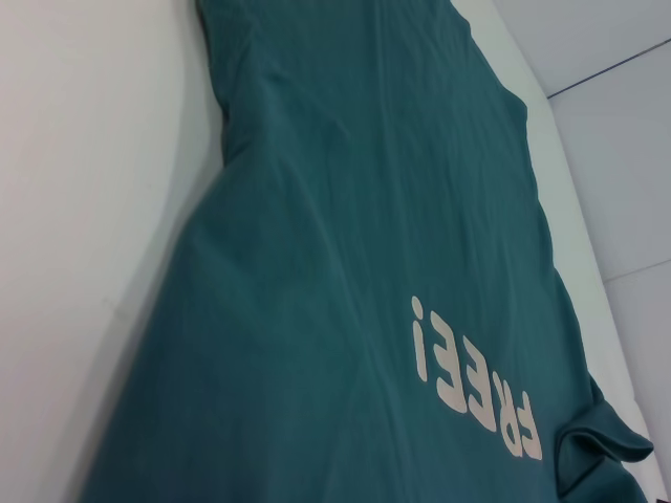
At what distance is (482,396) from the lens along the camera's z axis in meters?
0.380

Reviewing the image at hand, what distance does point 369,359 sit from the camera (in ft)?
0.879

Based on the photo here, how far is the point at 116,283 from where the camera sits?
0.591 ft

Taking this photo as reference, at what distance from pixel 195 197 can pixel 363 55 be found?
23.4cm

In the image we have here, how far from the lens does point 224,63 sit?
256 mm

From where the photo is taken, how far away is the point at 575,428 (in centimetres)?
50.0

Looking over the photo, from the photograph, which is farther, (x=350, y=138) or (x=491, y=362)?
(x=491, y=362)

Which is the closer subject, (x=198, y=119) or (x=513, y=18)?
(x=198, y=119)

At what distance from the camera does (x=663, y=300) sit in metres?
0.917

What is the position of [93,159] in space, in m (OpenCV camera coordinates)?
(-0.069, -0.028, 0.189)

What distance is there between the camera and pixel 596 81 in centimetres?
114.5

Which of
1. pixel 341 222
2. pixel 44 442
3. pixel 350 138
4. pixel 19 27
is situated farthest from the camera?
pixel 350 138

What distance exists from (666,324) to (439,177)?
60.6cm

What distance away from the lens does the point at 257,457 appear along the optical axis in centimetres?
18.9

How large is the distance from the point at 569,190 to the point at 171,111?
89.2cm

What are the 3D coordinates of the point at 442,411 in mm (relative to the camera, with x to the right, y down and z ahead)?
(58, 79, 324)

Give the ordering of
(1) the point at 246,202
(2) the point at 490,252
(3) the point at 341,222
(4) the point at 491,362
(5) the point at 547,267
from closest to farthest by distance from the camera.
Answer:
(1) the point at 246,202 → (3) the point at 341,222 → (4) the point at 491,362 → (2) the point at 490,252 → (5) the point at 547,267

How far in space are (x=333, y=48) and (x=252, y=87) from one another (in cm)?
14.4

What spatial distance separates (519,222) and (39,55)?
1.701 ft

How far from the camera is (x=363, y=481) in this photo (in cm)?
23.3

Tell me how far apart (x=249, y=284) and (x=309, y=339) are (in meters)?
0.034

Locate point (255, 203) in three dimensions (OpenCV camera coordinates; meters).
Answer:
(-0.027, -0.019, 0.232)

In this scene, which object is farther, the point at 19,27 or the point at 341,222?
the point at 341,222
